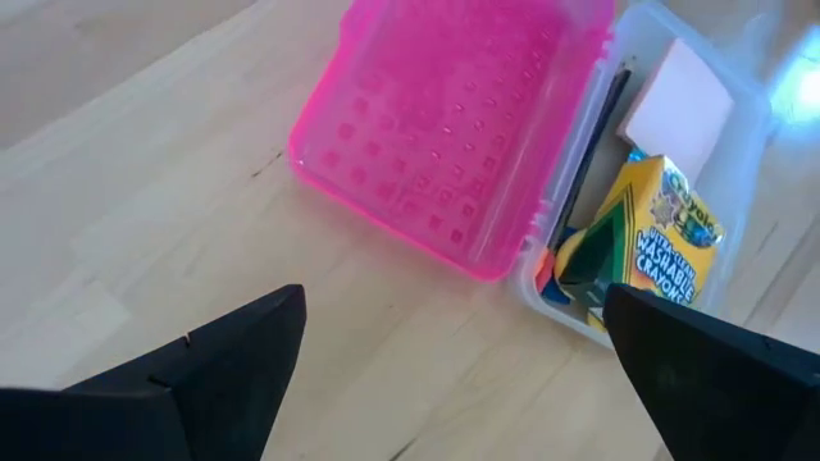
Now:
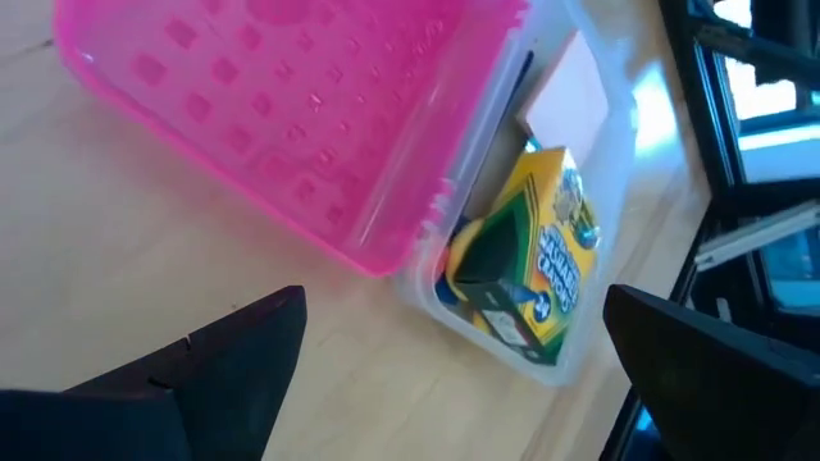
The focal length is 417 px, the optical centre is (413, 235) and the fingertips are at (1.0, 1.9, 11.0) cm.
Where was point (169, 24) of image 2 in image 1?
[340, 127]
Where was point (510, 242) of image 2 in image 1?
[607, 247]
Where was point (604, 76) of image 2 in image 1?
[716, 72]
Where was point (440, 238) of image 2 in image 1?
[541, 249]
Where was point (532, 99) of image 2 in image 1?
[630, 113]
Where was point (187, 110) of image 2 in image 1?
[353, 179]
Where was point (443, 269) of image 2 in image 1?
[551, 274]
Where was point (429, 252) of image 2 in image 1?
[532, 261]
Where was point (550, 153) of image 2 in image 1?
[649, 162]
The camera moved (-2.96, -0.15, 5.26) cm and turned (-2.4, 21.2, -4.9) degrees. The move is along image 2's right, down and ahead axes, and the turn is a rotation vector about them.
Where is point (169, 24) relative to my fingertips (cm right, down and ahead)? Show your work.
In image 1: (340, 127)
Lens distortion: small
Corrected for the turn = (340, 127) rotated by (2.4, -21.2, 4.9) degrees = (172, 76)
Parallax in y = 76 - 24 = 52 px
Pixels from centre = 76 - 235 = -159 px
Depth = (focal length · move down - pixels from centre · move ahead) / parallax = (417 · (-0.15) - (-159) · 5.26) / 52 = (-62.55 - (-836.34)) / 52 = 773.79 / 52 = 14.9 cm
Right of the camera ≈ -8.9 cm
Down from the camera ≈ -7.6 cm
Offset = (right, down, depth) - fingertips = (-8.9, -7.6, 14.9) - (1.0, 1.9, 11.0) = (-9.9, -9.5, 3.9) cm
Between the fingers? no
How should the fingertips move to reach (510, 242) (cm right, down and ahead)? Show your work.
In image 1: (607, 247)
Lens distortion: small
Corrected for the turn = (607, 247) rotated by (2.4, -21.2, 4.9) degrees = (440, 238)
Parallax in x = 440 - 510 = -70 px
Pixels from centre = 440 - 413 = 27 px
Depth = (focal length · move right - pixels from centre · move ahead) / parallax = (417 · (-2.96) - 27 · 5.26) / (-70) = (-1234.32 - 142.02) / (-70) = -1376.34 / (-70) = 19.7 cm
Right of the camera = (x - centre x) · depth / focal length = (510 - 413) · 19.7 / 417 = 4.6 cm
Down from the camera = (y - centre y) · depth / focal length = (242 - 235) · 19.7 / 417 = 0.3 cm
Offset = (right, down, depth) - fingertips = (4.6, 0.3, 19.7) - (1.0, 1.9, 11.0) = (3.6, -1.6, 8.7) cm
Between the fingers? no
